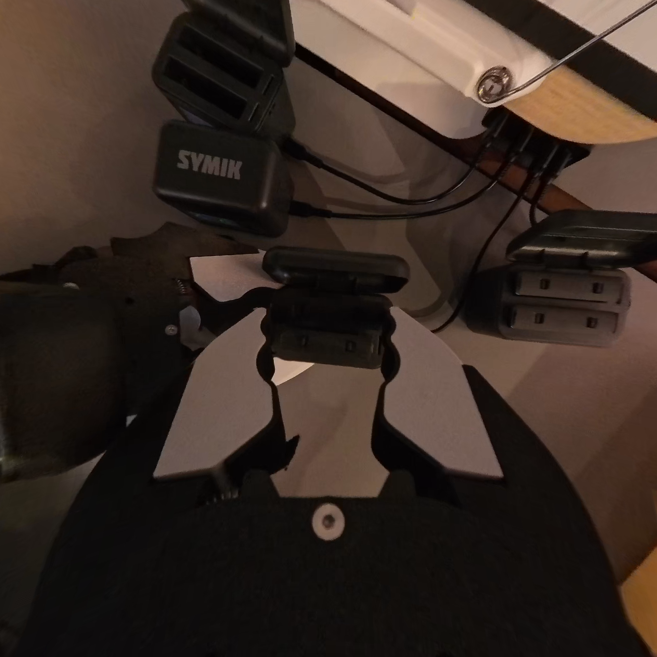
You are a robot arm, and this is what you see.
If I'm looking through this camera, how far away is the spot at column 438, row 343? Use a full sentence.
The z-distance from the camera to the spot at column 438, row 343 is 102mm.
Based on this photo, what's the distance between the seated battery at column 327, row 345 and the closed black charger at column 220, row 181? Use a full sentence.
The estimated distance from the closed black charger at column 220, row 181 to the seated battery at column 327, row 345 is 114mm.
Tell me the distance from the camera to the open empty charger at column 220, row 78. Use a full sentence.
Relative to the camera, the open empty charger at column 220, row 78 sits at a depth of 165mm.
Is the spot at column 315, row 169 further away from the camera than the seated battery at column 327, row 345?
Yes
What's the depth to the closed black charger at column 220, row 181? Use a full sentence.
The closed black charger at column 220, row 181 sits 161mm from the camera.
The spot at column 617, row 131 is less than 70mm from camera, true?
No
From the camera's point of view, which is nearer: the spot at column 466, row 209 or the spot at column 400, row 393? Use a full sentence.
Comparing the spot at column 466, row 209 with the spot at column 400, row 393, the nearer to the camera is the spot at column 400, row 393.
